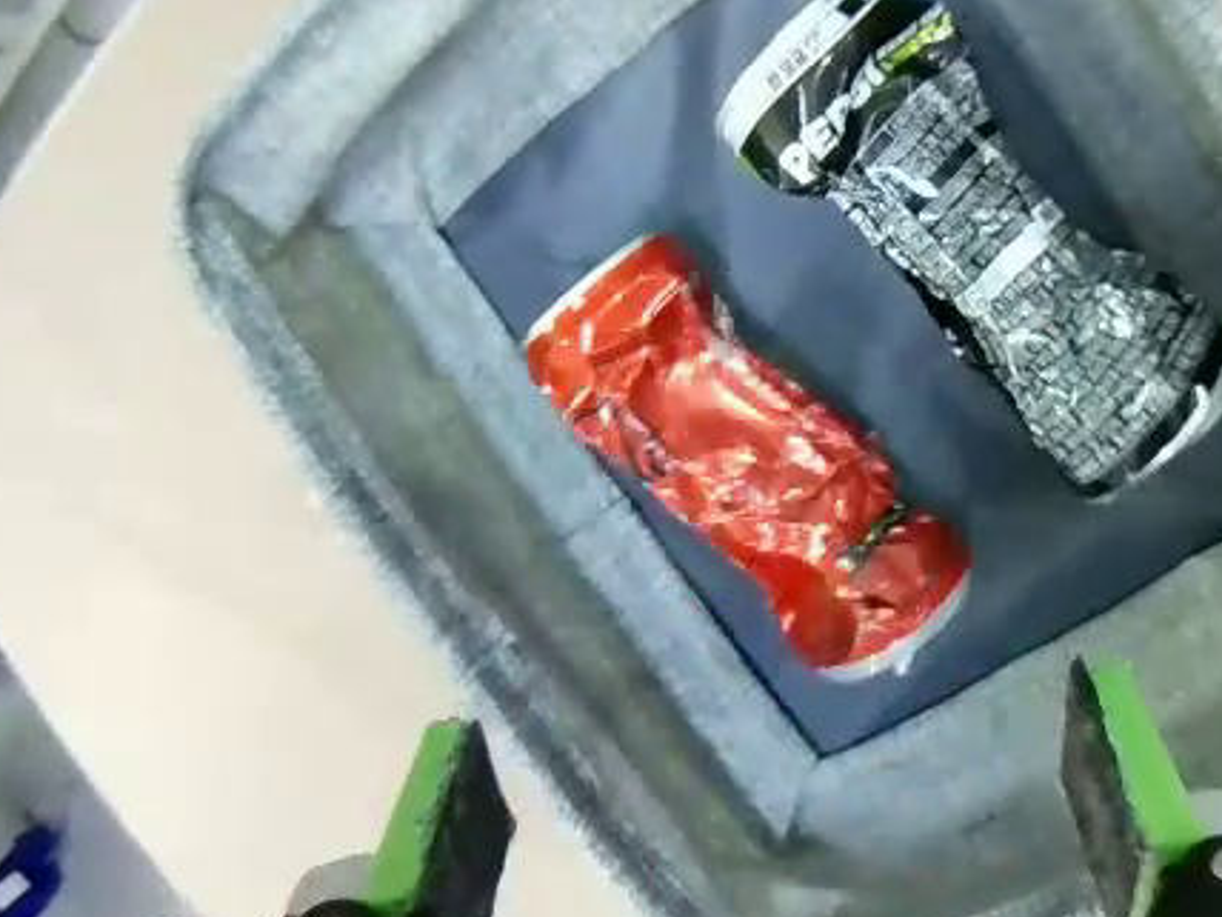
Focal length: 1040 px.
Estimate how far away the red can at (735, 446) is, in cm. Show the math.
Physical size ≈ 12.1 cm
Opposite edges: (577, 286), (925, 640)
Size in pixels = sqrt((925 - 577)^2 + (640 - 286)^2) = 496 px
Distance = focal length * physical size / size in pixels = 1040 * 12.1 / 496 = 25.4 cm
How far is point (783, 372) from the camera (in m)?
0.283
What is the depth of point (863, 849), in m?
0.303
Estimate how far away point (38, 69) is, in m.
1.299
